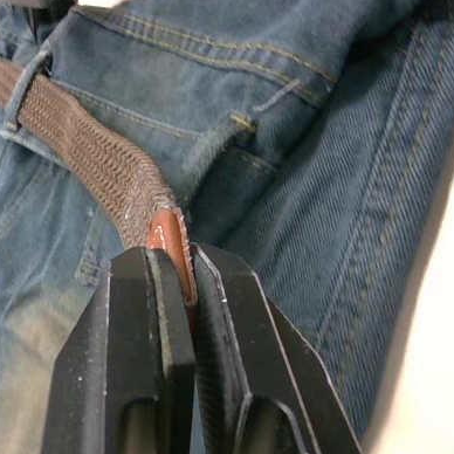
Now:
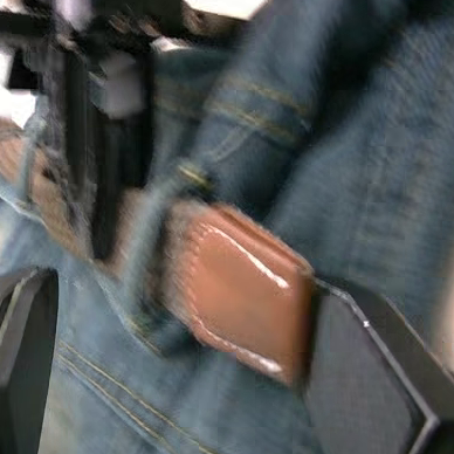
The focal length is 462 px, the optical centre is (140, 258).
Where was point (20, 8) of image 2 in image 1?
out of view
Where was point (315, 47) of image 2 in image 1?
[346, 30]
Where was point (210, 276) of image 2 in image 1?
moved
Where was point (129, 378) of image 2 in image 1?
hidden
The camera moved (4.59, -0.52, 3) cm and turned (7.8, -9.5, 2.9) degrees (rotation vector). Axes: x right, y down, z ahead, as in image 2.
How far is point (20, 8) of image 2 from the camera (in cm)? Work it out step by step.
Same point in image 1: out of view, so can't triangulate
Depth: about 18.0 cm
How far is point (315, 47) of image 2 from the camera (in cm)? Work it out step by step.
Same point in image 1: (346, 30)
Lens distortion: too large to triangulate
Depth: about 12.1 cm
